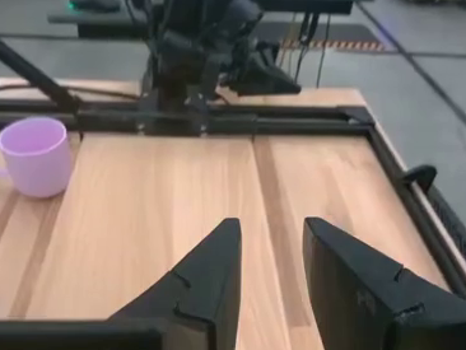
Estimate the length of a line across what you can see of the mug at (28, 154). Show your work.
Actual size ~ 11.2 cm
Endpoints: (17, 121), (44, 197)
Apparent size = sqrt((44 - 17)**2 + (197 - 121)**2) = 81 px
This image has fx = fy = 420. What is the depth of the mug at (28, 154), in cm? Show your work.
Distance from the camera = focal length * actual size / apparent size = 420 * 11.2 / 81 = 58.1 cm
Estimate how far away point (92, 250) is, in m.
0.52
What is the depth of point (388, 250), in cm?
57.1
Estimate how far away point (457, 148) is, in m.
2.34
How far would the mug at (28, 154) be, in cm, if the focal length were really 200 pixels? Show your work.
Distance from the camera = focal length * actual size / apparent size = 200 * 11.2 / 81 = 27.7 cm
